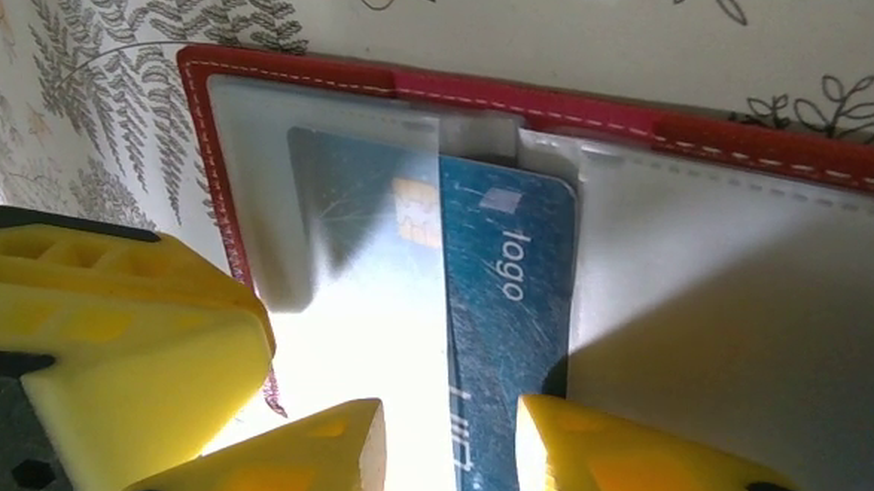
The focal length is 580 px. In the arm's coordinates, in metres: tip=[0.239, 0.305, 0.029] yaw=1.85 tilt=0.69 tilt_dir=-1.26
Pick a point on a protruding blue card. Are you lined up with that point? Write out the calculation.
Protruding blue card: pixel (506, 293)
Spot straight below the gripper: (496, 380)
Gap right in the picture: about 0.002 m
Gap up in the picture: about 0.020 m
Picture right, in the arm's axes = (cos(yaw), sin(yaw)) = (cos(1.85), sin(1.85)) = (-0.276, 0.961)
Picture up, in the arm's axes = (-sin(yaw), cos(yaw)) = (-0.961, -0.276)
Move = gap right * picture right + gap up * picture up = 0.002 * (-0.276, 0.961) + 0.020 * (-0.961, -0.276) = (-0.020, -0.004) m
Goal = tip + move = (0.239, 0.305) + (-0.020, -0.004) = (0.219, 0.301) m
Length of the move = sqrt((-0.020)^2 + (-0.004)^2) = 0.02040 m
Lined up (within 0.02 m)? 0.02040 >= 0.02, so no
